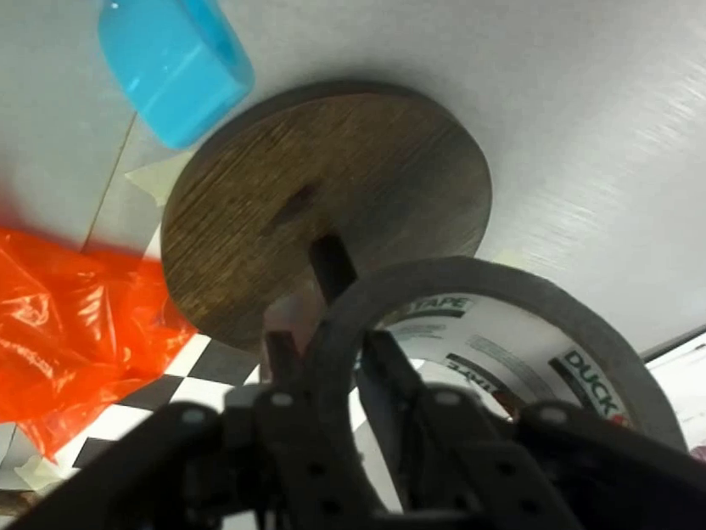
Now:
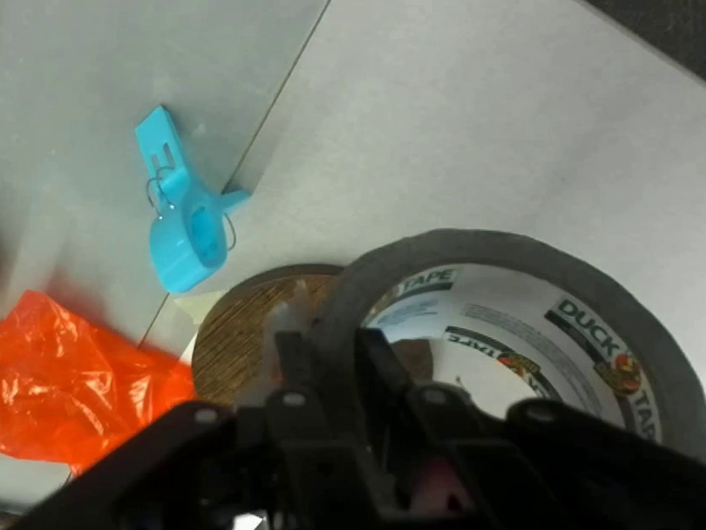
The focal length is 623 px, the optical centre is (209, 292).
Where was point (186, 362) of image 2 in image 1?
[153, 257]
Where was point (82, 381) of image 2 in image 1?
[6, 314]
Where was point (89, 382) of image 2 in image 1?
[16, 313]
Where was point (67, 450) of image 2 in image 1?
[8, 405]
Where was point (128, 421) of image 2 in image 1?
[85, 352]
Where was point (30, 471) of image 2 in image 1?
out of view
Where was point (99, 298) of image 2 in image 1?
[8, 189]
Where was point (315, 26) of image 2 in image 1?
out of view
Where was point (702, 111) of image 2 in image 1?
out of view
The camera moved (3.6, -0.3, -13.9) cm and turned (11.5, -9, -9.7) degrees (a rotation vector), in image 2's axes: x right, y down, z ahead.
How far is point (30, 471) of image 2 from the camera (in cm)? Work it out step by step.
In image 1: out of view, so can't triangulate
Depth ≈ 55.2 cm
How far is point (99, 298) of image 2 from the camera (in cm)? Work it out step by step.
In image 1: (8, 189)
Lens distortion: small
With the camera's turn undone = (8, 189) rotated by (-11.5, 9, 9.7) degrees = (123, 293)
Shift in x = 123 - 99 = 24 px
Pixels from centre = 123 - 209 = -86 px
Depth = (focal length × move right - pixels from centre × move ahead) / shift = (623 × 3.6 - (-86) × (-13.9)) / 24 = (2242.8 - 1195.4) / 24 = 1047.4 / 24 = 43.6 cm
